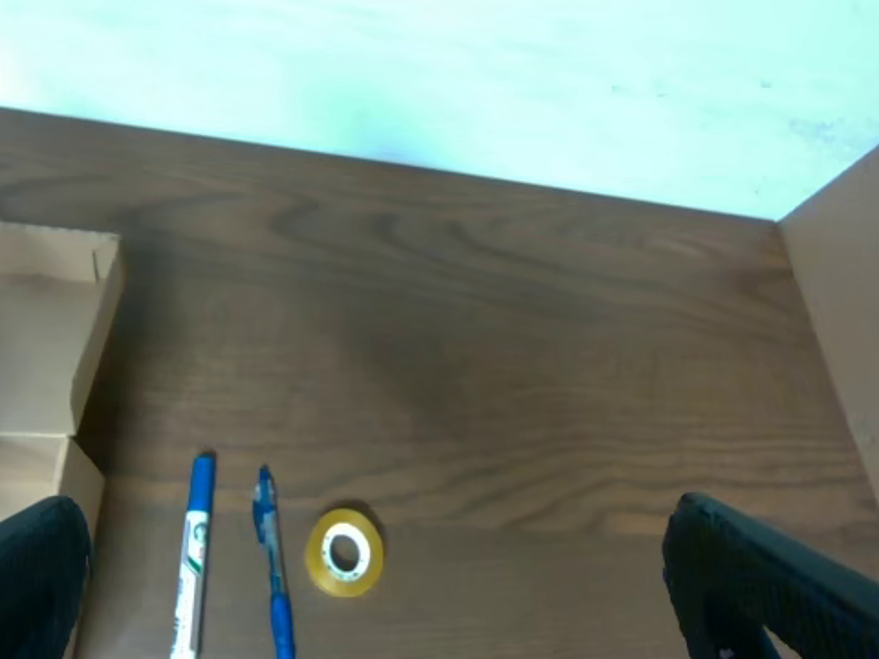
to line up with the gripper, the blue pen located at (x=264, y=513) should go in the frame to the right.
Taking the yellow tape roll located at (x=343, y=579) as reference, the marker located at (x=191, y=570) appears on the left side in the photo.
